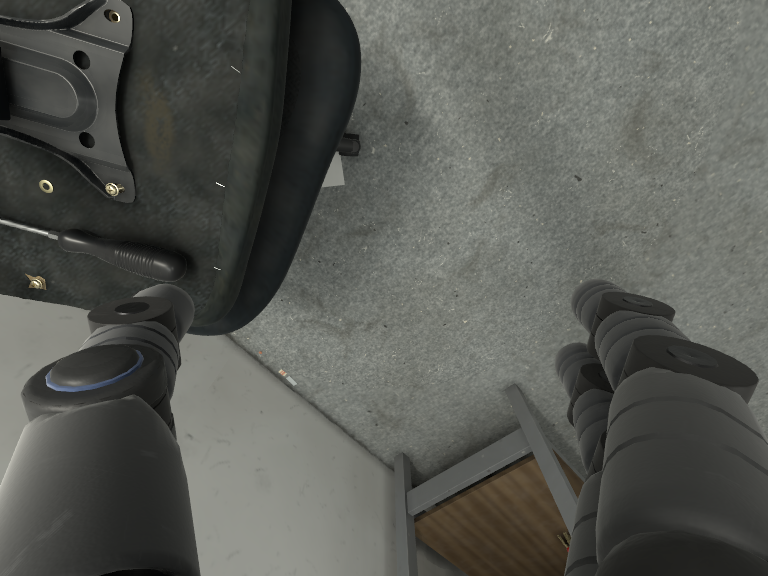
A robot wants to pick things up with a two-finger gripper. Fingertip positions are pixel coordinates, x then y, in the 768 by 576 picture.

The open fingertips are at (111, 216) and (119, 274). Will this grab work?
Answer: Yes

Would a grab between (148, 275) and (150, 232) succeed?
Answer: Yes

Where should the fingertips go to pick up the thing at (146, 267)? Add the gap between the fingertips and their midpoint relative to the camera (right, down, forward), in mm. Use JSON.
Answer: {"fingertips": [[141, 223], [149, 282]], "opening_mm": 71, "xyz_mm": [-269, -38, 398]}

